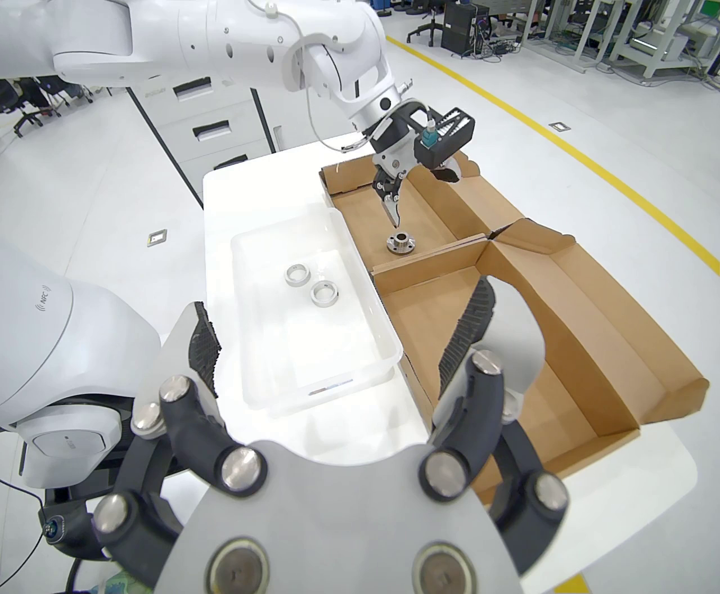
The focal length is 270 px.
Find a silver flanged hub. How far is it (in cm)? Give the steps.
Position in the image: (401, 242)
Edges: (386, 242), (414, 242)
Size in the image = 414 - 386 = 28 px
True size ≈ 5.5 cm
Distance from the camera = focal length * true size / size in the image = 270 * 5.5 / 28 = 53.0 cm
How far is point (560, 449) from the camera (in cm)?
32.7
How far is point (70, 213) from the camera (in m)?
1.855
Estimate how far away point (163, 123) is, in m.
0.891
